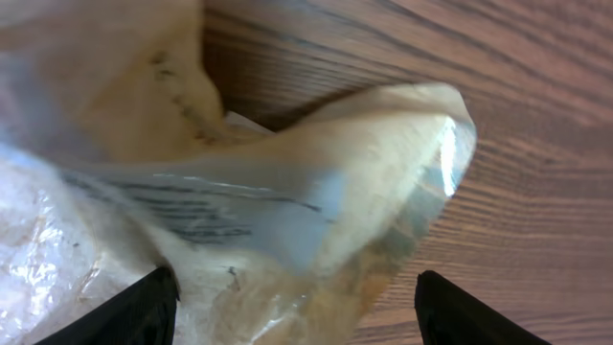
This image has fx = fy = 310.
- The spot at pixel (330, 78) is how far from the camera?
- Roughly 10.7 centimetres
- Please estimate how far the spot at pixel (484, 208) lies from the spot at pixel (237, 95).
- Roughly 12.2 centimetres
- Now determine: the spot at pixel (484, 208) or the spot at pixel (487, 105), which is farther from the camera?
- The spot at pixel (484, 208)
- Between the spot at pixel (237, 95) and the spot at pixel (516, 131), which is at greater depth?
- The spot at pixel (516, 131)
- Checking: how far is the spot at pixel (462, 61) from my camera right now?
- Roughly 11.4 centimetres
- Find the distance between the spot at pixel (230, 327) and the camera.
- Roughly 11.5 centimetres
